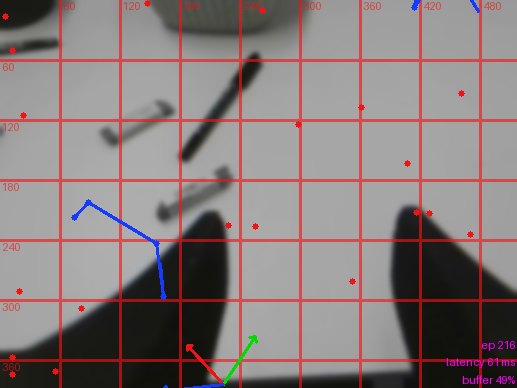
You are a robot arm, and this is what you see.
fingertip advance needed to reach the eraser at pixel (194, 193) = 23.0 cm
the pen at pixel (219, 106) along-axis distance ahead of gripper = 31.9 cm
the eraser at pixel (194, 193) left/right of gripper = left
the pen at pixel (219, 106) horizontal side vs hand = left
